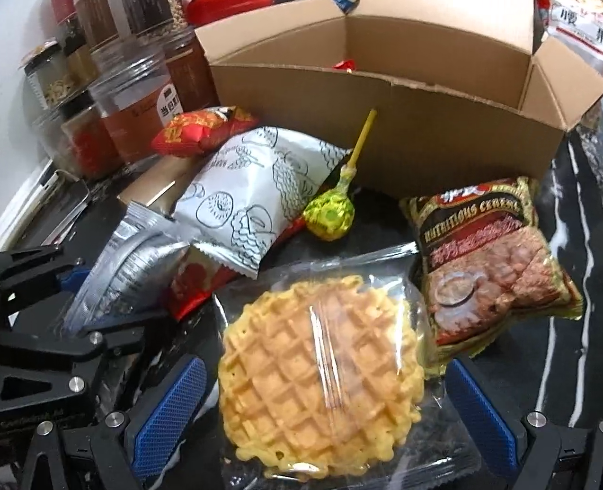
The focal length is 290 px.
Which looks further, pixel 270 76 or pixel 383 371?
pixel 270 76

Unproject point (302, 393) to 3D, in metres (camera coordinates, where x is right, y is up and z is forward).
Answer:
(0.000, -0.053, 0.096)

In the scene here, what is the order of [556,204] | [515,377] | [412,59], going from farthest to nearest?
[412,59]
[556,204]
[515,377]

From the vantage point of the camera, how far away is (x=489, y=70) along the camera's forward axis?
0.240 m

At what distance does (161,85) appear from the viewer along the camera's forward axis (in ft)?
0.724

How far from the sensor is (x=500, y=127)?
10.5 centimetres

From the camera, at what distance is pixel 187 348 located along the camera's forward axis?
0.141m

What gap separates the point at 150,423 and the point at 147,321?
2.71 inches

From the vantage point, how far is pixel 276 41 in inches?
8.89

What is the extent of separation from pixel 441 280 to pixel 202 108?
31.3cm

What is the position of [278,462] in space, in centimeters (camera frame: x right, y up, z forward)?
(-1.0, -7.7, 8.4)

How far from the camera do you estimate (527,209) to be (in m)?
0.096

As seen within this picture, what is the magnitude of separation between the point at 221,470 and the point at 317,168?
0.527 ft

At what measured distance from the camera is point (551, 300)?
0.276 feet

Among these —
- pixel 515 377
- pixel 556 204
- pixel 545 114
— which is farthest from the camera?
pixel 556 204

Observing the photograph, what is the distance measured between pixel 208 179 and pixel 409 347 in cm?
12.9

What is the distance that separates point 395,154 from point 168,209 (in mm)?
141

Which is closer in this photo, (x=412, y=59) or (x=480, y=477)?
(x=480, y=477)

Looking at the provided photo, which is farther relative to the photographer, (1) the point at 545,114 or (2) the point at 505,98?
(2) the point at 505,98

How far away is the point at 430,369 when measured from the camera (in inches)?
4.39

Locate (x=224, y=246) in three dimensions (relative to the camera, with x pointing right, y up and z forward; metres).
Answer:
(-0.036, -0.001, 0.131)

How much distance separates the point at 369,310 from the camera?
108mm

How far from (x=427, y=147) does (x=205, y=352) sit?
15.8 centimetres
